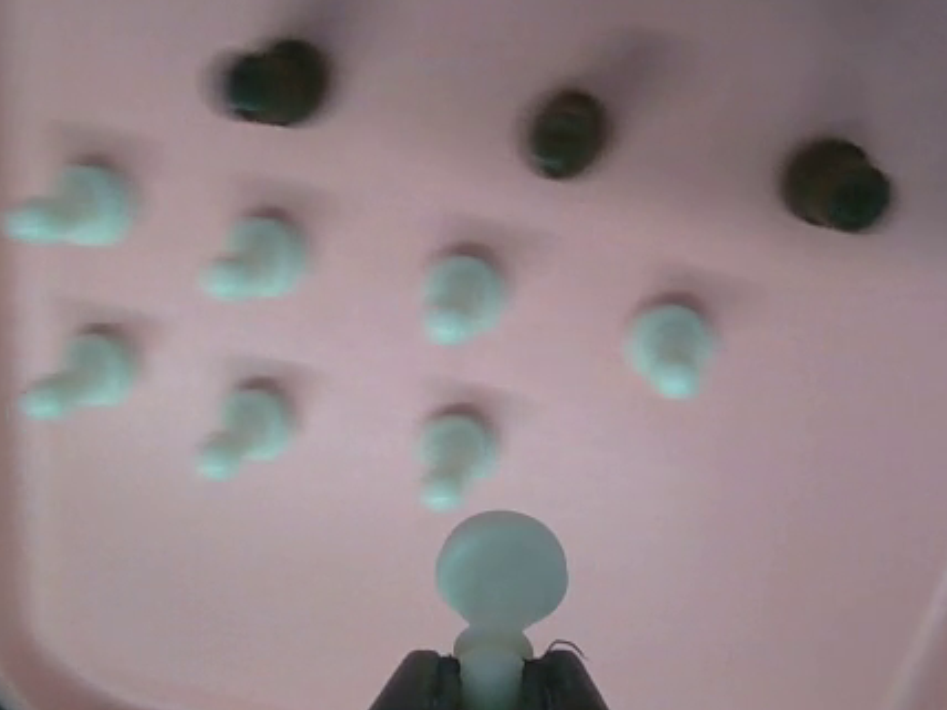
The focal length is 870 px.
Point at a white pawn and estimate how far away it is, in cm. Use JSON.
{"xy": [100, 366], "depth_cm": 17.9}
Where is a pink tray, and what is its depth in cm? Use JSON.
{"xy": [808, 547], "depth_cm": 18.1}
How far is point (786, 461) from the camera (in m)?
0.175
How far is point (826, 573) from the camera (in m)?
0.183
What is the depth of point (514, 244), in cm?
16.6
